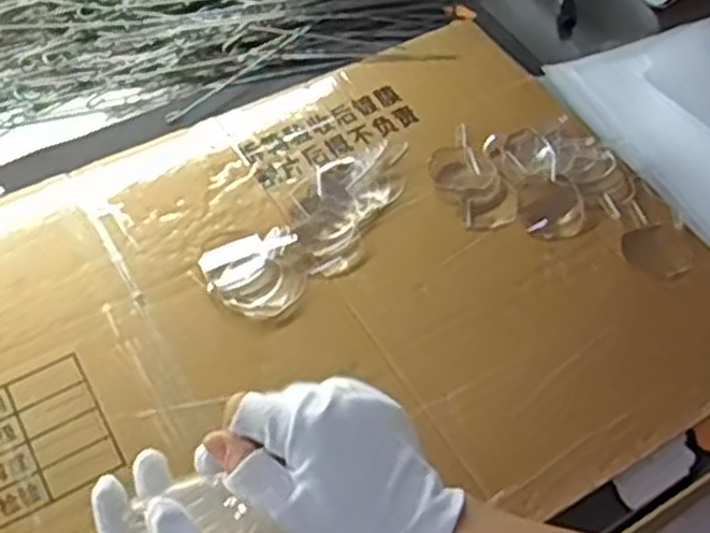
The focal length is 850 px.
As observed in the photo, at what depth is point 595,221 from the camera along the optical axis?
0.649 m

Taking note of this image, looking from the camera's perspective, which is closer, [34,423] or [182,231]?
[34,423]

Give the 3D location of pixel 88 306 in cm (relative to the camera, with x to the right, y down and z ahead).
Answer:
(-18.6, 2.8, 59.4)

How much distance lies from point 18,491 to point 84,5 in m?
0.419

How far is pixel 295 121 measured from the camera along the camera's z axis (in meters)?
0.710

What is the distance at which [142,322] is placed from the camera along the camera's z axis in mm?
588

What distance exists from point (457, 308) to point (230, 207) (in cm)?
19.1

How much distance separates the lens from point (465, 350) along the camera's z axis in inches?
23.20

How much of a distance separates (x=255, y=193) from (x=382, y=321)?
0.149m

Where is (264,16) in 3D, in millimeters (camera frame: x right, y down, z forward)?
(-80, -221, 749)

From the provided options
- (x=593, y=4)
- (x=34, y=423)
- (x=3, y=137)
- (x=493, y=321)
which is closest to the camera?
(x=34, y=423)

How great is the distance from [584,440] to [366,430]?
204mm

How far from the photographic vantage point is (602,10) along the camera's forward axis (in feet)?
2.836

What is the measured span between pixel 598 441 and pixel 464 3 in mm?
462

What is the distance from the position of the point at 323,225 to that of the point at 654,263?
250 millimetres

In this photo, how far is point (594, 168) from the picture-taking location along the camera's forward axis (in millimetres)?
674

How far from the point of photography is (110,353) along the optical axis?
57.1 cm

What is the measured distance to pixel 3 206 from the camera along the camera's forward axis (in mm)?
648

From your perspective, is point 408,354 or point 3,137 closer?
point 408,354

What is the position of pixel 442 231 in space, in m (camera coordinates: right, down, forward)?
(0.066, -0.027, 0.647)

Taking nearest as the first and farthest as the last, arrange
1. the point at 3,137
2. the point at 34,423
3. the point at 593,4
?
the point at 34,423
the point at 3,137
the point at 593,4

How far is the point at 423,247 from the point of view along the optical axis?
0.638 metres
